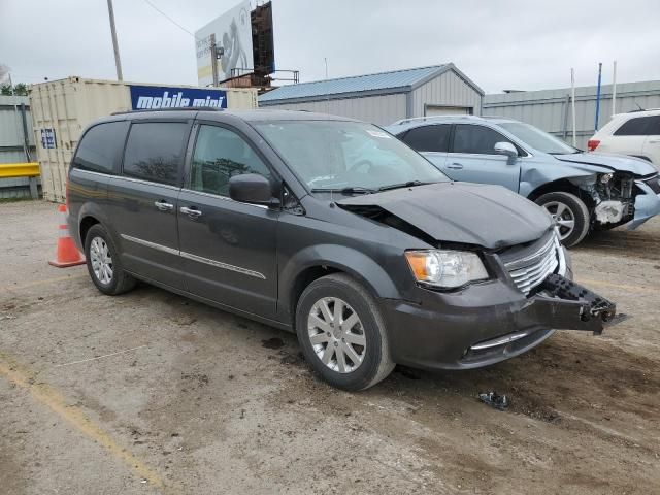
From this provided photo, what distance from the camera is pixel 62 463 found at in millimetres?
2820

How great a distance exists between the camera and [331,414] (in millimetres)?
3232

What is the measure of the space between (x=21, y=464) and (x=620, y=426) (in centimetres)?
324

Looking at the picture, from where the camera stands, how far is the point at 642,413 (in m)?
3.20

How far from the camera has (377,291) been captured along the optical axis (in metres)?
3.12

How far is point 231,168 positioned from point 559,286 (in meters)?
2.39

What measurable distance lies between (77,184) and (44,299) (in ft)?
3.99

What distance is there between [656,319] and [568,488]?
2.71m

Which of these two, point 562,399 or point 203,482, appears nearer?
point 203,482

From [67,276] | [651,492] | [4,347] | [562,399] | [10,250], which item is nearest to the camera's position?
[651,492]

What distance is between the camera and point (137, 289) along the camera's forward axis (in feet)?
18.7

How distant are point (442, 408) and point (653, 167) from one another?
6.09m

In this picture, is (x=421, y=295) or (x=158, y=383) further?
(x=158, y=383)

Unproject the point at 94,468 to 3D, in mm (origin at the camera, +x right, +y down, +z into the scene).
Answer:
(-1196, 1123, 2771)

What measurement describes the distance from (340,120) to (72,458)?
3118mm

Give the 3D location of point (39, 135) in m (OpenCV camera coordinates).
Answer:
(-7.18, -2.77, 13.51)

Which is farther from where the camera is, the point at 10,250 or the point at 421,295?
the point at 10,250

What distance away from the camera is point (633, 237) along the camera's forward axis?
8.23 metres

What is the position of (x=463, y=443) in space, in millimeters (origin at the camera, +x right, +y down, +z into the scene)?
(717, 1054, 2930)

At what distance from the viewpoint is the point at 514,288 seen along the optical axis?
3.11 m

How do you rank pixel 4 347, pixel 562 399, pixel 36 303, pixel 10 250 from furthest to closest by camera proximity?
1. pixel 10 250
2. pixel 36 303
3. pixel 4 347
4. pixel 562 399

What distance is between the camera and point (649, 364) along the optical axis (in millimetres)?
3807

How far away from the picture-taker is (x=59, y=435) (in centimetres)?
307
